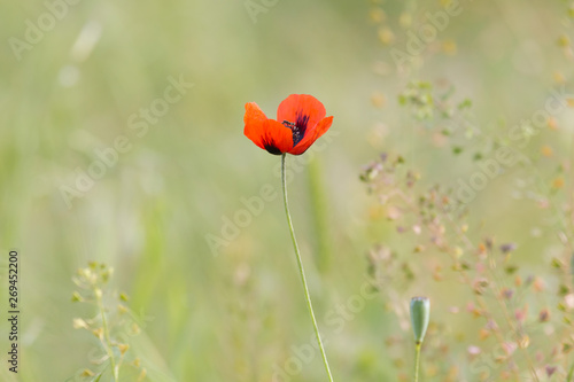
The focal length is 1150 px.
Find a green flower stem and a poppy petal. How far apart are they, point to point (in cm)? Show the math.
Green flower stem: pixel (302, 269), depth: about 46.9 cm
Poppy petal: pixel (266, 131), depth: about 48.4 cm
Offset across the image: about 5.9 cm
Depth offset = 48.4 - 46.9 = 1.5 cm
Straight-line distance = sqrt(offset across the image^2 + depth offset^2) = sqrt(5.9^2 + 1.5^2) = 6.1 cm
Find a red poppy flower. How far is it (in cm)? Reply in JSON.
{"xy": [287, 125], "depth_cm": 51.8}
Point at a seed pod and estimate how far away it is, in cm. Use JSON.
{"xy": [420, 318], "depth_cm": 46.1}
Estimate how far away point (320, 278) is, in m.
0.68
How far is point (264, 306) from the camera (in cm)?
65.7
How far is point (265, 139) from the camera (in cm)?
48.8
